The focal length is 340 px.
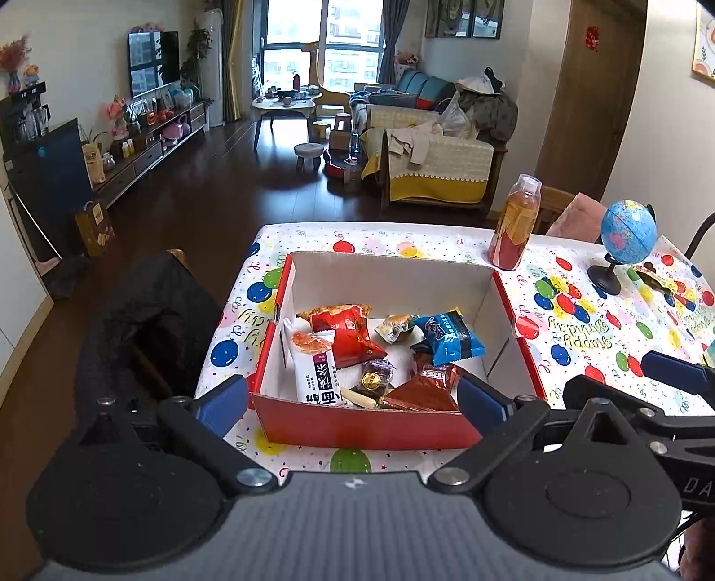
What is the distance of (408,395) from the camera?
35.1 cm

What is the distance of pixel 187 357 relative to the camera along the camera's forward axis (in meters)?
0.540

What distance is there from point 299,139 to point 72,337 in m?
3.025

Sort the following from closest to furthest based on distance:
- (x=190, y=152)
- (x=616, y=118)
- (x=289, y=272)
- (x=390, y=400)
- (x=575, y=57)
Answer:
(x=390, y=400)
(x=289, y=272)
(x=575, y=57)
(x=616, y=118)
(x=190, y=152)

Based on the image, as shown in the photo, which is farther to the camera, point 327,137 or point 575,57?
point 327,137

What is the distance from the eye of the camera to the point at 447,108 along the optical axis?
2.327 meters

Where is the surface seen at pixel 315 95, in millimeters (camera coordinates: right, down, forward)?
(-501, -2345, 3532)

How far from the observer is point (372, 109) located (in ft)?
8.020

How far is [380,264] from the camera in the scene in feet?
1.421

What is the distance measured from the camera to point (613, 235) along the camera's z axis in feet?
1.758

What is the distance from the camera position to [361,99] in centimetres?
338.6

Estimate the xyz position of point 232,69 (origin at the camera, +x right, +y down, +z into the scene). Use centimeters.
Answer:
(-167.5, -300.7, 362.6)

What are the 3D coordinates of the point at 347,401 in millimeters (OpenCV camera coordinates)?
(-11, 127, 372)

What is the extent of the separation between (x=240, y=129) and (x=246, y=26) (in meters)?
1.616

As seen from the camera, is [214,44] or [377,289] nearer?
[377,289]

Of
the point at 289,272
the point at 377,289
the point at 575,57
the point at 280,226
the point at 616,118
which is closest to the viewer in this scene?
the point at 289,272

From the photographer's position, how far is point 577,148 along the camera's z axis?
1.983m

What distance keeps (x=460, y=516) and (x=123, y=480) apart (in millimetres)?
65

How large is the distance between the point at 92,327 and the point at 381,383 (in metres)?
0.412

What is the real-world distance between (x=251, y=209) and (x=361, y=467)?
7.066ft

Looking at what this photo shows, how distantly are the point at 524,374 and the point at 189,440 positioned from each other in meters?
0.342

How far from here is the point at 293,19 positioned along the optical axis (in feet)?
11.651

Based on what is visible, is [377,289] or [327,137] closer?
[377,289]
